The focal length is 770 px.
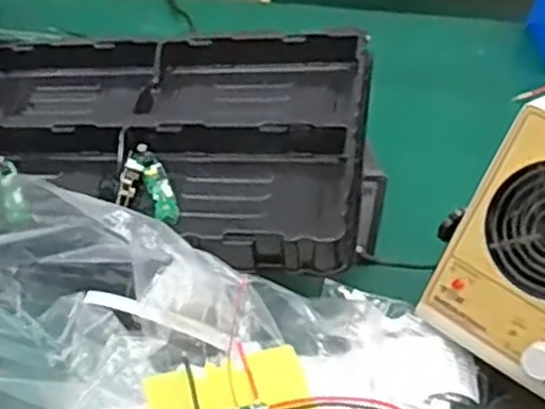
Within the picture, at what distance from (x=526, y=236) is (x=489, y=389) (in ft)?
0.472

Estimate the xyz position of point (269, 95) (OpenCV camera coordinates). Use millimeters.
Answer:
(-8, -114, 858)

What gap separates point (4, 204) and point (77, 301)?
0.149 m

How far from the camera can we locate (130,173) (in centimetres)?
76.9

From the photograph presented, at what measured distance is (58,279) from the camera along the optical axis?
69.0 cm

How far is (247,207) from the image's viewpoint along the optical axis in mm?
750

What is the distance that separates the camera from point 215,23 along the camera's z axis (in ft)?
3.827

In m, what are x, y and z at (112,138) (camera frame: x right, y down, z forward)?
(-0.172, -0.069, 0.812)

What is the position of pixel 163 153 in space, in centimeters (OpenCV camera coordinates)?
(-11.4, -5.1, 79.0)

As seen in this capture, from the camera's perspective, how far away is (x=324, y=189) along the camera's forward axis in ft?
2.471

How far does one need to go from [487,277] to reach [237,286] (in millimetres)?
210

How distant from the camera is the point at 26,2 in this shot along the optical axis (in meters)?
1.162

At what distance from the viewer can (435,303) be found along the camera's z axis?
0.714 meters

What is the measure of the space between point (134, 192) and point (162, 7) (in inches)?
19.30

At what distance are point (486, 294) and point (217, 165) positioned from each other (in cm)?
27.9

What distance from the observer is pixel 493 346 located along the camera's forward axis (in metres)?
0.688

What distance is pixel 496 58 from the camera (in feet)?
4.051
